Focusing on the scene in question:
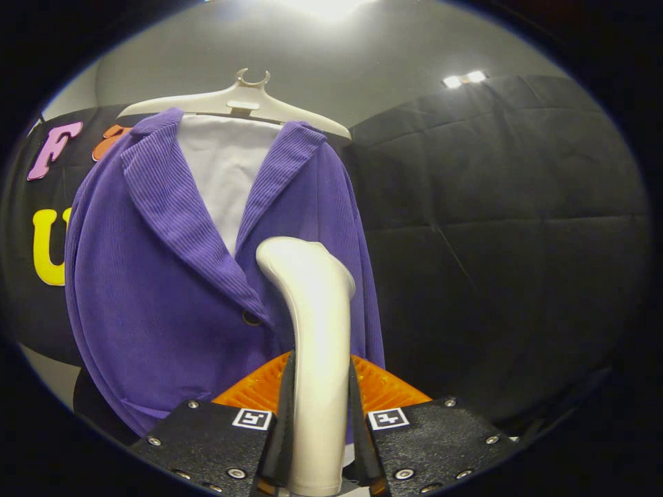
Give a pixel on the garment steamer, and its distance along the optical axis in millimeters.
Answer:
[314, 331], 123 millimeters

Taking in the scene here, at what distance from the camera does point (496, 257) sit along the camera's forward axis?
45.8 centimetres

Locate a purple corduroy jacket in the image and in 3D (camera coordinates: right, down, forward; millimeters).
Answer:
(162,290), at (-145, 40, 152)

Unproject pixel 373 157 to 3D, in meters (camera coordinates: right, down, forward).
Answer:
(0.173, -0.428, 0.845)

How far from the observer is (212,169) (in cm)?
20.2

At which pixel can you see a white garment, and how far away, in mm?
[224,172], 208 mm

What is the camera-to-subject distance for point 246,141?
0.227 m

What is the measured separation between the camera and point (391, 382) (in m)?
0.095

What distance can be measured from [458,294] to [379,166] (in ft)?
1.970

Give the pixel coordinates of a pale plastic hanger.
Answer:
(245, 100)

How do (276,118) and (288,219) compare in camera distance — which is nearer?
(288,219)

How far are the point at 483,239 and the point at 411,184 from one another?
31.8 centimetres

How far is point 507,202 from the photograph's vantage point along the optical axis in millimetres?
437

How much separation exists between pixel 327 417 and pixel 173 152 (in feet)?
0.886

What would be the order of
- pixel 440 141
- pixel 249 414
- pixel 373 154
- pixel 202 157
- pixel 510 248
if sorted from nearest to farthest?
pixel 249 414
pixel 202 157
pixel 510 248
pixel 440 141
pixel 373 154

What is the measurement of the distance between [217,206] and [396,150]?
75.7cm

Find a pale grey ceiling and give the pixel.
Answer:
(369,62)

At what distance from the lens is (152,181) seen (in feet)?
0.465

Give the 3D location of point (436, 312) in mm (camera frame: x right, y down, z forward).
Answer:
(301, 205, 574)

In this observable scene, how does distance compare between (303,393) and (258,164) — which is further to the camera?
(258,164)

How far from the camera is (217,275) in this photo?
0.160 m

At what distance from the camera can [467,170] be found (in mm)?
531
